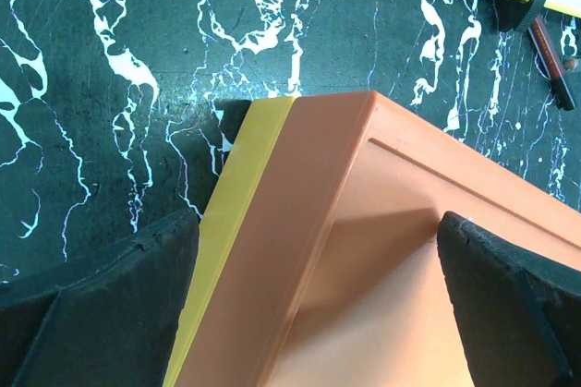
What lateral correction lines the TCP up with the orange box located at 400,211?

Right 2.8 centimeters.

